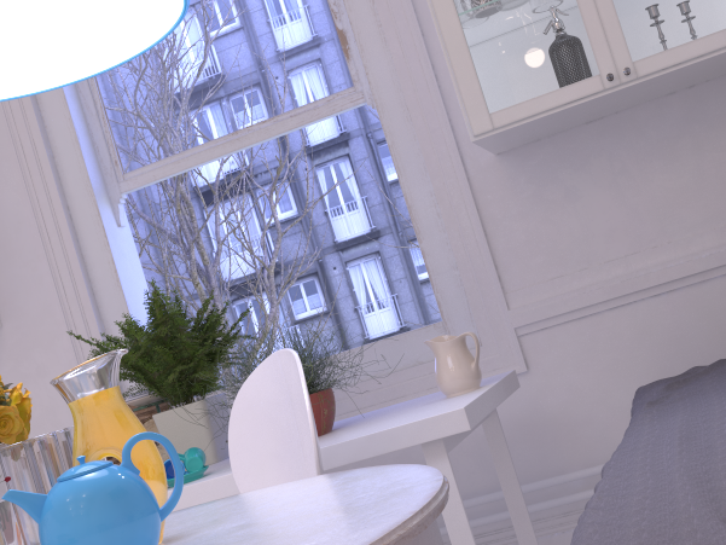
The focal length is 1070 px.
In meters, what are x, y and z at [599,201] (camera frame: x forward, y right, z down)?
(3.13, 0.69, -0.21)

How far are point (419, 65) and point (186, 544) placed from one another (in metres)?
2.19

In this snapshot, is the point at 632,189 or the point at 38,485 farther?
the point at 632,189

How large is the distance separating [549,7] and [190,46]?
138 cm

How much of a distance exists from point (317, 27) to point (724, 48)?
1.38m

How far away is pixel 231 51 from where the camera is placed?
11.8 feet

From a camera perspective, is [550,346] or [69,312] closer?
[550,346]

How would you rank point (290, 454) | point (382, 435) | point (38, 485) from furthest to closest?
point (382, 435), point (290, 454), point (38, 485)

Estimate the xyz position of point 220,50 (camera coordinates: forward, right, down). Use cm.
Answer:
(362, -48, -75)

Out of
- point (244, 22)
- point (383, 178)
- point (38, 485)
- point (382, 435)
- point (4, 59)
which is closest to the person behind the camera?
point (38, 485)

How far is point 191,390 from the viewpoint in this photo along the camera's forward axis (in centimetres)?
292

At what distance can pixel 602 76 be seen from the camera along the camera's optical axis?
274cm

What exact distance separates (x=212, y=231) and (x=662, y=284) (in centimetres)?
446

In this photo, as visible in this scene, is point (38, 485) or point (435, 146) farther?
point (435, 146)

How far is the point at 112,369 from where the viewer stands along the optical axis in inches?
56.8

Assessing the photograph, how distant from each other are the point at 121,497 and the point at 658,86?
212 cm

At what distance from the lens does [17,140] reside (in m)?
3.67

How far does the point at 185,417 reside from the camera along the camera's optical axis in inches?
113

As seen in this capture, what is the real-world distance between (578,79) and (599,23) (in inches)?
5.9

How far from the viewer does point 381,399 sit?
10.9 feet

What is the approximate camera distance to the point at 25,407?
1.59 metres

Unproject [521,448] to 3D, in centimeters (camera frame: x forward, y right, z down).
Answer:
(321, 48, 53)

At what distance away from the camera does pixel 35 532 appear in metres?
1.46
